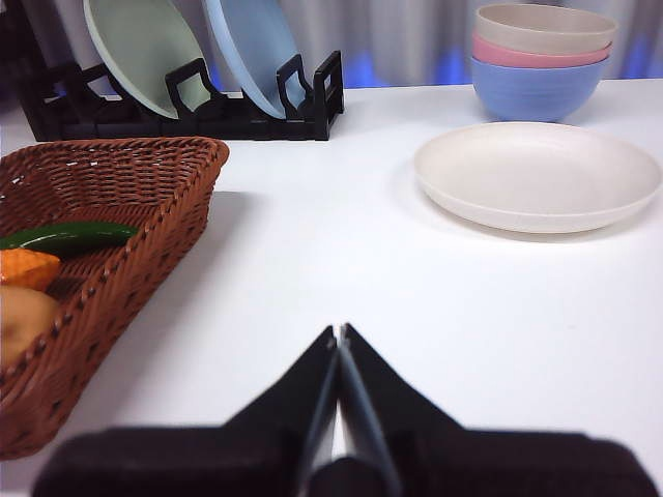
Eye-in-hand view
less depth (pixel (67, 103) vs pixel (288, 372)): Pixel (288, 372)
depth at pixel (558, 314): 28.9 centimeters
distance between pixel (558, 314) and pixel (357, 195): 21.5 centimeters
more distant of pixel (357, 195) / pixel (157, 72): Pixel (157, 72)
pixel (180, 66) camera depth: 59.7 centimeters
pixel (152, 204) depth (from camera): 42.0 centimeters
